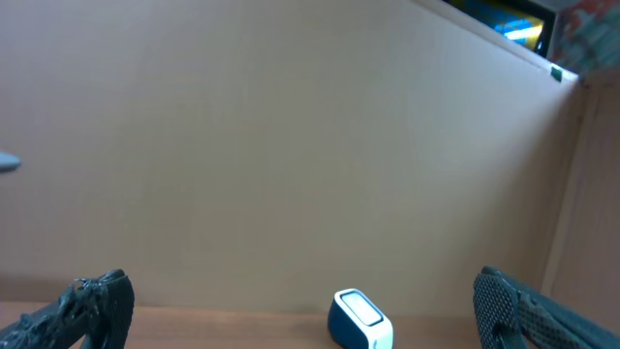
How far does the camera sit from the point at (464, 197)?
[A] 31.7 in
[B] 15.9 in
A
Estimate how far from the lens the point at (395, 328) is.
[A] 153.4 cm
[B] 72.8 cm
B
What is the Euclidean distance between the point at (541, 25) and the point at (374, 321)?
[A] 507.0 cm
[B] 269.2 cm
B
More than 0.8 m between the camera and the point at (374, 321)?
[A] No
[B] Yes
A
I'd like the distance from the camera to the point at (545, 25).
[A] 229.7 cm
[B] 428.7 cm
A
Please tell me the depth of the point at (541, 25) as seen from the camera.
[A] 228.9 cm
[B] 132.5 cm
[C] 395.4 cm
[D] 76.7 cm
A
